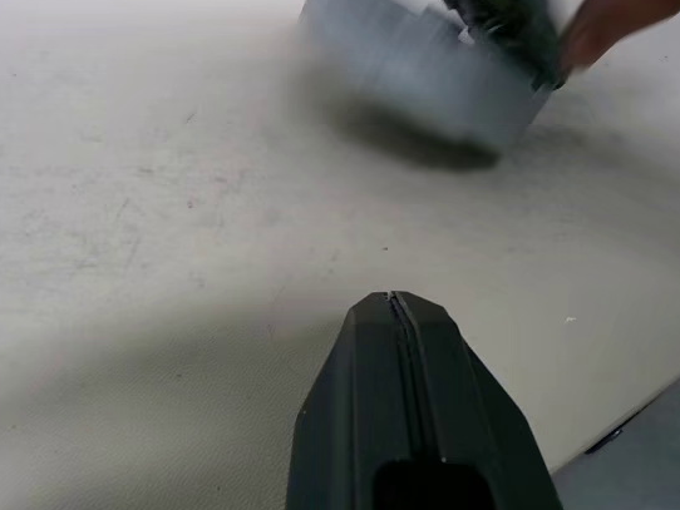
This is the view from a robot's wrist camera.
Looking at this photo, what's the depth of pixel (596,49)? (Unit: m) About 0.182 meters
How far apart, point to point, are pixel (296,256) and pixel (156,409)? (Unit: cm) About 6.1 centimeters
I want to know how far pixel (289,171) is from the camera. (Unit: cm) About 18.1 centimeters
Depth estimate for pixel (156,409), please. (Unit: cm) About 11.4 centimeters
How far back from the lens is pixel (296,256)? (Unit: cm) About 15.4 centimeters
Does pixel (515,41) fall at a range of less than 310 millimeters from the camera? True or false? True
